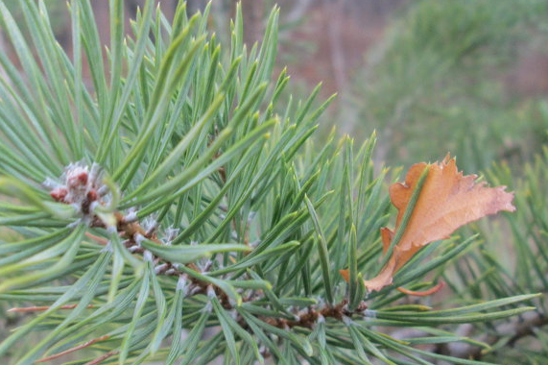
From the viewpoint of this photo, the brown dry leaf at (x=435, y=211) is 172 millimetres away.
